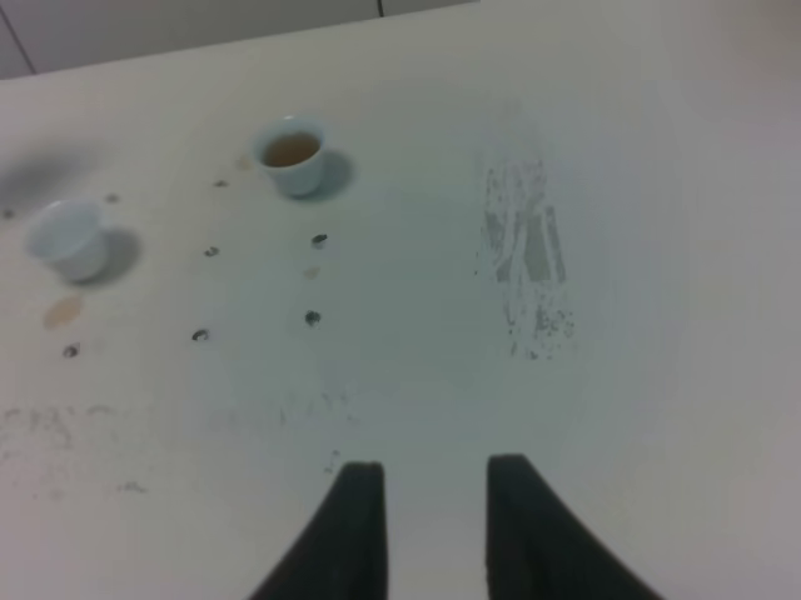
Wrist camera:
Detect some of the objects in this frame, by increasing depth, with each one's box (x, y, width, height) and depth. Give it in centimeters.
1. small white cup: [26, 201, 83, 81]; 51.9 cm
2. small white cup: [253, 116, 72, 82]; 53.0 cm

